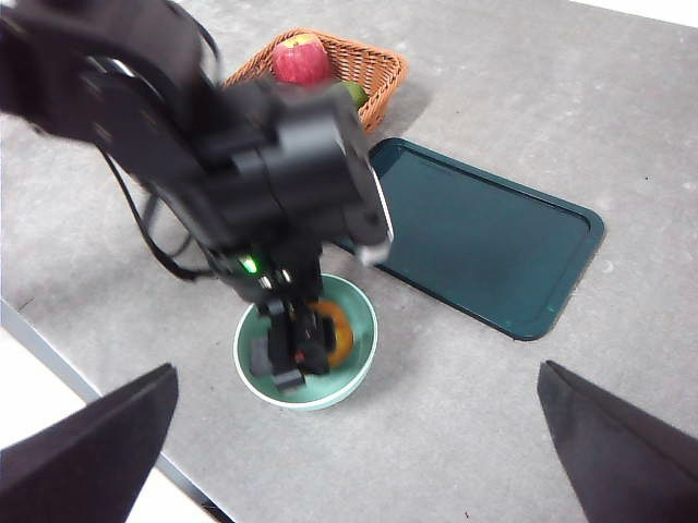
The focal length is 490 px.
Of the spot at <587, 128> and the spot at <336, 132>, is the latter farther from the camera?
No

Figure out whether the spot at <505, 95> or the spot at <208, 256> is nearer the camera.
The nearer one is the spot at <208, 256>.

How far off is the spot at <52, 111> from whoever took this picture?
Maybe 0.225 metres.

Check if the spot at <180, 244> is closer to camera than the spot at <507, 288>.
No

